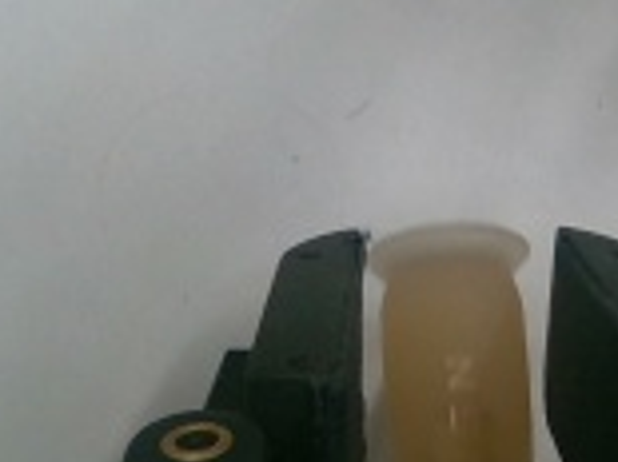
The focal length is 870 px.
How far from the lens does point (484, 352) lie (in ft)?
0.28

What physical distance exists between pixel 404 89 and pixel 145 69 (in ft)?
0.15

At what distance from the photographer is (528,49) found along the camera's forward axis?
156 mm

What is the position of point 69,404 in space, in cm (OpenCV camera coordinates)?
(-3.3, 2.4, 12.3)

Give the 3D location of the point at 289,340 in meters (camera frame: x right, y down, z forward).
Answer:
(-0.002, 0.010, 0.079)

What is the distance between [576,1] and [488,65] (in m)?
0.03

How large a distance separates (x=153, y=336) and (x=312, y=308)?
5.0 cm

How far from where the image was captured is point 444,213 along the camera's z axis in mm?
139

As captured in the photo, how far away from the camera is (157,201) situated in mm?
139

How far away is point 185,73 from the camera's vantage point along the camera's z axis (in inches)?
5.94

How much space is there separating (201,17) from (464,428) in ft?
0.32

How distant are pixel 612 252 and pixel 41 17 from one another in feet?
0.36

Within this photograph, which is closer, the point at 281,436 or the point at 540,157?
the point at 281,436

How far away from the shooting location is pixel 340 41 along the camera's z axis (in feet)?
0.51

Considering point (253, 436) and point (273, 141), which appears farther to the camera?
point (273, 141)

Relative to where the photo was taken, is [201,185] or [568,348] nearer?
[568,348]

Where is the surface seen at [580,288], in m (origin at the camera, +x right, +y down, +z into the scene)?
(0.028, 0.006, 0.086)

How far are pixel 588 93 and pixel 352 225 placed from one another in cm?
5.1

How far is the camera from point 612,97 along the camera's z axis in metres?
0.15

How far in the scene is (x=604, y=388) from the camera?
79mm

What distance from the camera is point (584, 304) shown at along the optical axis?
0.09 m
